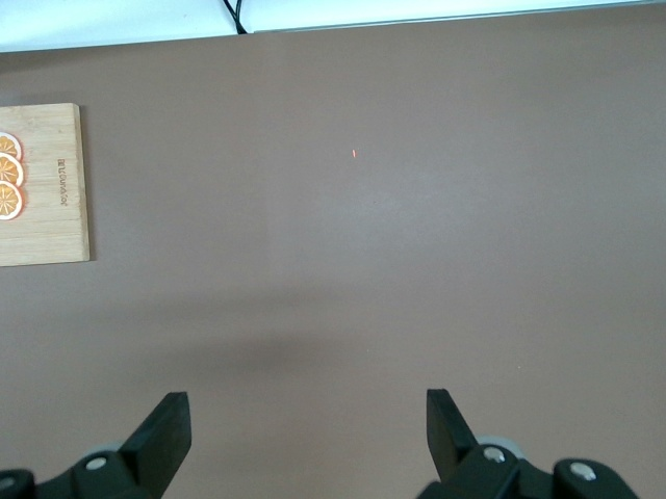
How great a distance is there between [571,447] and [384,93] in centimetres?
61.1

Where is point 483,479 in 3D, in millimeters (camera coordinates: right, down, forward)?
(35, 54, 94)

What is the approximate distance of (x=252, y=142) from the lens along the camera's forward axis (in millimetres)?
604

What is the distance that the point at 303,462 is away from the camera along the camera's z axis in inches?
24.22

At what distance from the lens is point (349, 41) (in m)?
0.599

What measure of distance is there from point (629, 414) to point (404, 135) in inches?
21.49

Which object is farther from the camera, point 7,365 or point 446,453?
point 7,365

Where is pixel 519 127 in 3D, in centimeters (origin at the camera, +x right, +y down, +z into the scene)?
(27.6, -18.6, 60.0)

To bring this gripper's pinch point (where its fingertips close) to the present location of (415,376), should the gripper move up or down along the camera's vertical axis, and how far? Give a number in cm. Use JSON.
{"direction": "down", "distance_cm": 13.1}

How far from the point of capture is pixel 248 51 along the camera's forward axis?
601mm

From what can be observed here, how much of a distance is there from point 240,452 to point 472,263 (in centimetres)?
45.8

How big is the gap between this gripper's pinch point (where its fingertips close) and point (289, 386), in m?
0.476

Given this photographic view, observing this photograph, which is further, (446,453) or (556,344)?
(556,344)

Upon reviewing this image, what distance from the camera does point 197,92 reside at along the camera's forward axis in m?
0.603

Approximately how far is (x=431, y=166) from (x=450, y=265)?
151 millimetres

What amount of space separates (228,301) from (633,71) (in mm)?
700

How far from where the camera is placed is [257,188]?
23.86 inches

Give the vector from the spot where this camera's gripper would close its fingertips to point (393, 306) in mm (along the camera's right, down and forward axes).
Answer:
(99, 23, 445)

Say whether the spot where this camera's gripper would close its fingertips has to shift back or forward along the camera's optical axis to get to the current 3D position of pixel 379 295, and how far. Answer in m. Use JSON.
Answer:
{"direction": "forward", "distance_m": 0.445}

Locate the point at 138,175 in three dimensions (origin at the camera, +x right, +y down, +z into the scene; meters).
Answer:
(-0.298, -0.115, 0.607)

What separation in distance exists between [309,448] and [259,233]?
338 millimetres

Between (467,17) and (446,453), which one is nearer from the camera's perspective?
(446,453)

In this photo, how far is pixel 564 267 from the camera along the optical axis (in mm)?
605

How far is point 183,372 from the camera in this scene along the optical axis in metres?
0.613

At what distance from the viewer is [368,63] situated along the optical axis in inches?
23.63
